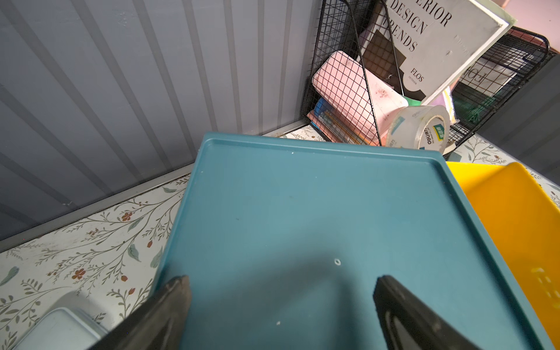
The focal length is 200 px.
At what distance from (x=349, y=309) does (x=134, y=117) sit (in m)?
0.38

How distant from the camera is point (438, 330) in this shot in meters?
0.06

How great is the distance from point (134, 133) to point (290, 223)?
344mm

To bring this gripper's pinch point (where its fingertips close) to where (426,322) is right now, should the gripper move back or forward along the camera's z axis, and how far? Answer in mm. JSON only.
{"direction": "back", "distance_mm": 29}

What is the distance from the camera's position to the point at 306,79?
1.468 feet

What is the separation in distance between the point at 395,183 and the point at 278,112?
0.37 m

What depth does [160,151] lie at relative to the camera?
38.1 cm

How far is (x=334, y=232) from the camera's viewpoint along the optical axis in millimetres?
121

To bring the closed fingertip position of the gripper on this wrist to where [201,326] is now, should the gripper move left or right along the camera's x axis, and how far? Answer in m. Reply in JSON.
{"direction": "left", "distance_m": 0.035}

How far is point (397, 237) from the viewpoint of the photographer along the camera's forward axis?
123 millimetres

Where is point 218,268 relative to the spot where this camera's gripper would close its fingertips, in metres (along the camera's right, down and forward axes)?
(-0.033, -0.004, 0.009)

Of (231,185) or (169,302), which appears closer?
(169,302)

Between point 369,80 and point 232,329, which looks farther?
point 369,80

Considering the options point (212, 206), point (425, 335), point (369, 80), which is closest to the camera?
point (425, 335)

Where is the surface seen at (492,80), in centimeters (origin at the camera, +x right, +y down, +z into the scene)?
(38.5, -16.0, 35.3)

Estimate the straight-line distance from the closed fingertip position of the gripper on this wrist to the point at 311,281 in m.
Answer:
0.02

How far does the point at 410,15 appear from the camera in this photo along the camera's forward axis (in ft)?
1.04

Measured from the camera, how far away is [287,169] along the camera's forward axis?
0.478 ft

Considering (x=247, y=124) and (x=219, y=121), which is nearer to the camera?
(x=219, y=121)

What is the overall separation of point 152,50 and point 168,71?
0.03 m

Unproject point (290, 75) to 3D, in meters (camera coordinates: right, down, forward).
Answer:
(0.024, -0.198, 0.417)

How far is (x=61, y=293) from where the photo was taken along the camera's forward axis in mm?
277

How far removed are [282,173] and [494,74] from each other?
46.2 centimetres

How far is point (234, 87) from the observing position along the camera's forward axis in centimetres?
37.2

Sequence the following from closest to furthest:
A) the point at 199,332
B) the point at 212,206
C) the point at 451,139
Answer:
1. the point at 199,332
2. the point at 212,206
3. the point at 451,139

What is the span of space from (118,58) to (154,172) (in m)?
0.21

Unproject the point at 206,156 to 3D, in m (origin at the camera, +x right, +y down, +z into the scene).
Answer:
(-0.055, -0.012, 0.146)
